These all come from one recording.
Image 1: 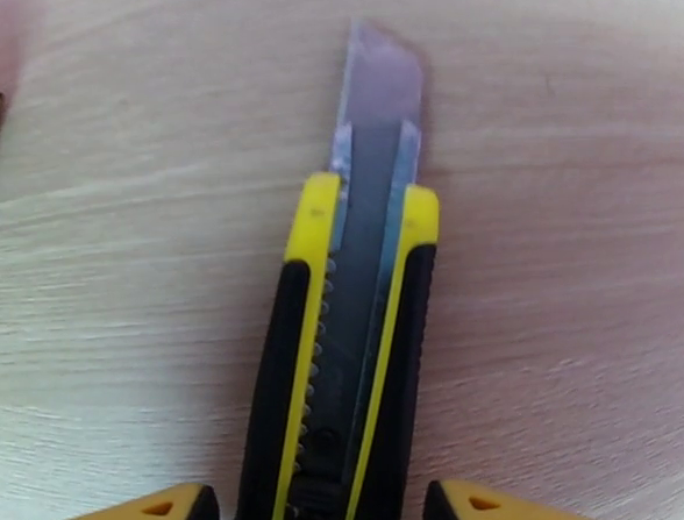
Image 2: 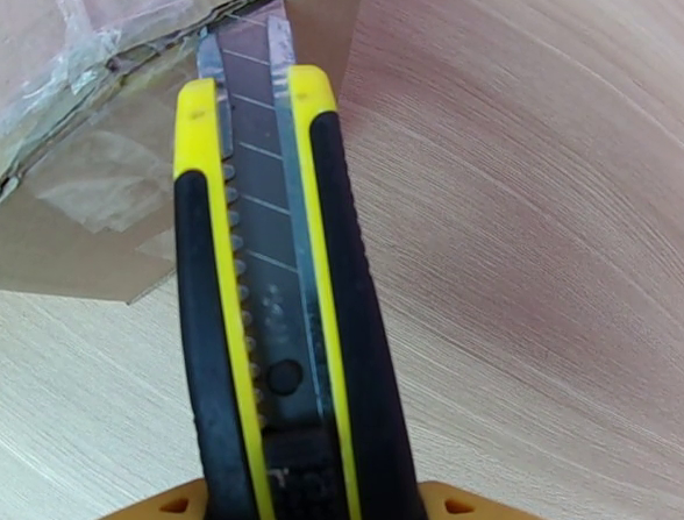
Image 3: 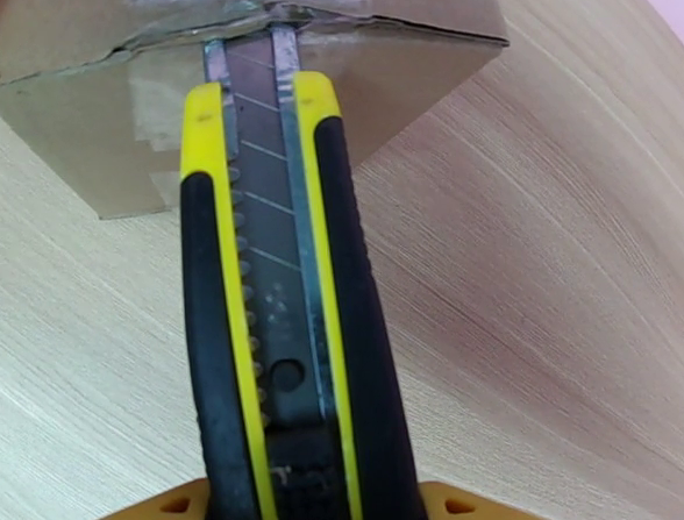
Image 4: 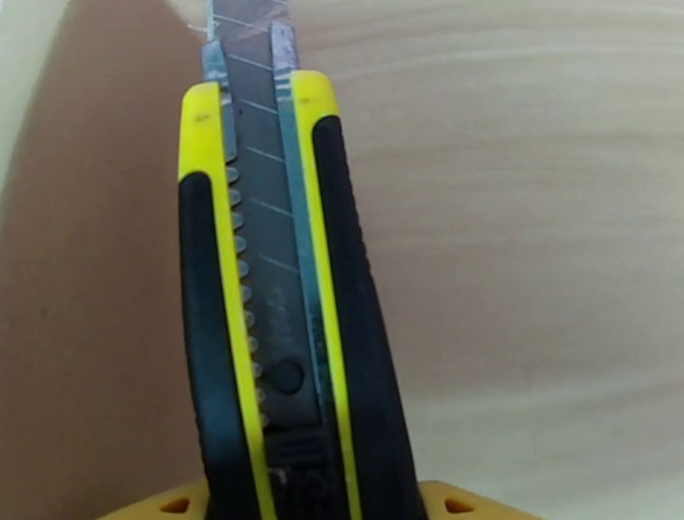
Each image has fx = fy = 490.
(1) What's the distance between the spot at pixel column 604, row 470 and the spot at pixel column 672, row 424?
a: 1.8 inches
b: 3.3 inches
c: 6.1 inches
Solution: a
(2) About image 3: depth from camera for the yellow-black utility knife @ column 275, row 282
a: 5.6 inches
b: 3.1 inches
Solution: b
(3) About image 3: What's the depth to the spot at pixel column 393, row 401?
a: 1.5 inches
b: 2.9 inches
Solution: b
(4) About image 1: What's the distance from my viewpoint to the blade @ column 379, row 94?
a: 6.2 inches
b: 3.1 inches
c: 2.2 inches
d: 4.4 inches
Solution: d
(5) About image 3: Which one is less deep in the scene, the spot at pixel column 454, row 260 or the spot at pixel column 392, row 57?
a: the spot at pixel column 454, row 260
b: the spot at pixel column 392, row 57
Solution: b
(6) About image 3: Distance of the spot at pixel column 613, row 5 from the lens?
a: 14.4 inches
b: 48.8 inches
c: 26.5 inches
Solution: a
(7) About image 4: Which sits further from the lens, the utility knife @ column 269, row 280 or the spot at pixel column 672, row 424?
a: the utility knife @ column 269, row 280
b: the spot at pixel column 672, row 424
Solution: b
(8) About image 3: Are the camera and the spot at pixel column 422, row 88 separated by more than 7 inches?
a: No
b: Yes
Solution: a
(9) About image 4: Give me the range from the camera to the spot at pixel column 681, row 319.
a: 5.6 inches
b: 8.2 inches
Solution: b
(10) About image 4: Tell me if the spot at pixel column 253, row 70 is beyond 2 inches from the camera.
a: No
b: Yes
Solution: b
